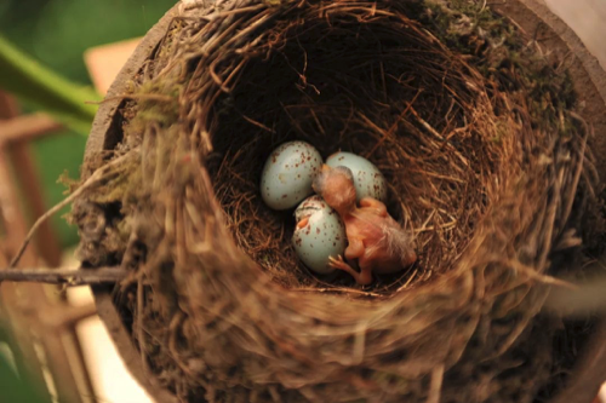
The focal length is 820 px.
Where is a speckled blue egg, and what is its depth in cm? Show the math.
Pixel: (318, 235)
Endpoints: (314, 196), (322, 274)
Apparent span = √((322 − 314)² + (274 − 196)²) = 78 px
True span ≈ 2.8 cm
Depth = focal length × true span / apparent span = 820 × 2.8 / 78 = 29.4 cm
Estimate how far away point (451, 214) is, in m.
0.291
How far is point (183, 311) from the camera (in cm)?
24.0
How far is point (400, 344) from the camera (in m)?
0.231
